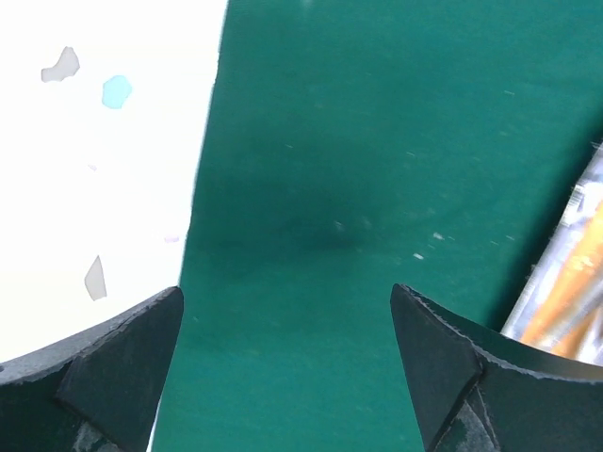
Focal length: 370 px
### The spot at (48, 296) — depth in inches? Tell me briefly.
Roughly 7 inches.

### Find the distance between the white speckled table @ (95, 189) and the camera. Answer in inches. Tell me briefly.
6 inches, roughly.

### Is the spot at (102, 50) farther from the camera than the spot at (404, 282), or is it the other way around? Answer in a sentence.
The spot at (404, 282) lies farther out.

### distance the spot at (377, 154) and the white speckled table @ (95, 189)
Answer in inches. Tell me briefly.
Straight line: 5 inches.

